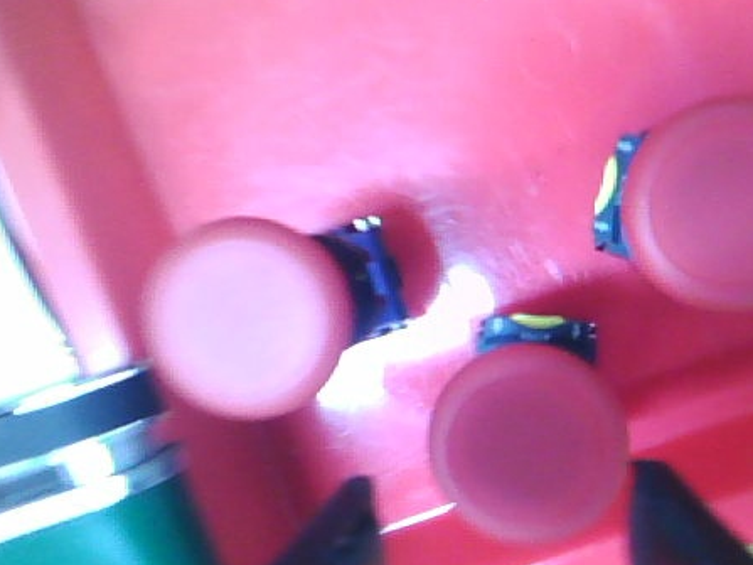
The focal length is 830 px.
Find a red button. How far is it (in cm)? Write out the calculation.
Location: (246, 302)
Edge pixels: (158, 263), (332, 369)
Span in the image = √((332 - 158)² + (369 - 263)²) = 204 px
Real span ≈ 3.8 cm
Distance from the camera = focal length · real span / span in the image = 830 · 3.8 / 204 = 15.5 cm
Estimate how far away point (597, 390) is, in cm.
15.5
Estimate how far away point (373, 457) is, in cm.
23.6
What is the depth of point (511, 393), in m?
0.155
